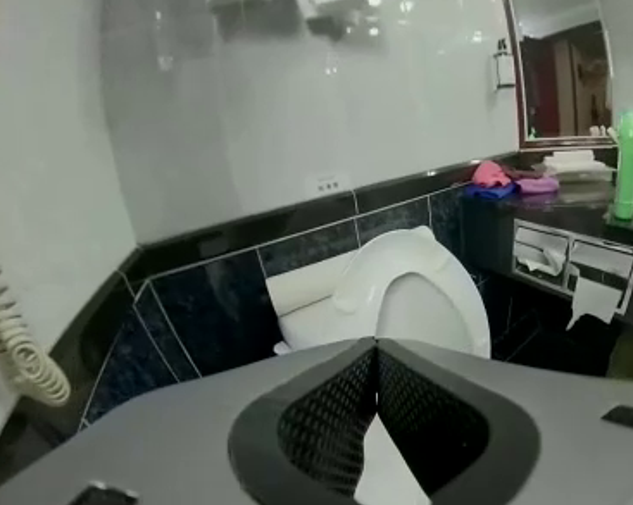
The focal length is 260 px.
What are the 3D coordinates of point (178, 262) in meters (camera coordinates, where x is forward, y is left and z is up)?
(0.518, 0.276, -0.026)

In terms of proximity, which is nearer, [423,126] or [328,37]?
[328,37]

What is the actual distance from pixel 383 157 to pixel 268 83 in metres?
0.307

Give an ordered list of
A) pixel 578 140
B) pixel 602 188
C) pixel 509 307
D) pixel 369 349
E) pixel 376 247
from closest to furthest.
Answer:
pixel 369 349, pixel 376 247, pixel 602 188, pixel 578 140, pixel 509 307

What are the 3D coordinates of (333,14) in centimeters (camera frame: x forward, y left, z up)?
(38.2, -1.1, 45.5)

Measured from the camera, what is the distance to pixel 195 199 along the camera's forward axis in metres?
0.490

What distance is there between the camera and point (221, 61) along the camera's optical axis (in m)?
0.412

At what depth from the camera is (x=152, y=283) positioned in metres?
0.516

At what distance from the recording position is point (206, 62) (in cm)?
40.6

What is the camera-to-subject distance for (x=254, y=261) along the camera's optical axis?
56.5 centimetres

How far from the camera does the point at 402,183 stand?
609 millimetres

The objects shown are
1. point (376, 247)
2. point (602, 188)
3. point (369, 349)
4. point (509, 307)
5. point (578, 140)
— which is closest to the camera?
point (369, 349)

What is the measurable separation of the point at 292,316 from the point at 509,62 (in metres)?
0.956

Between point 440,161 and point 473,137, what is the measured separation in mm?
161

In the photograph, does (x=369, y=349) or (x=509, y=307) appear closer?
(x=369, y=349)

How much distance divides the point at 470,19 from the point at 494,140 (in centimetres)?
40.3

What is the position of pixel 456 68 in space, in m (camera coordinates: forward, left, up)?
(0.546, -0.376, 0.518)

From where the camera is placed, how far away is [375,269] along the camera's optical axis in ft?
1.297

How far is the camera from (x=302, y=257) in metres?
0.595

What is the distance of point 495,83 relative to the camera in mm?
583

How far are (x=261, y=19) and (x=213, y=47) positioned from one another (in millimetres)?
111

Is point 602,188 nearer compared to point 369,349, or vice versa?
point 369,349

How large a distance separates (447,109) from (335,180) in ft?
1.275
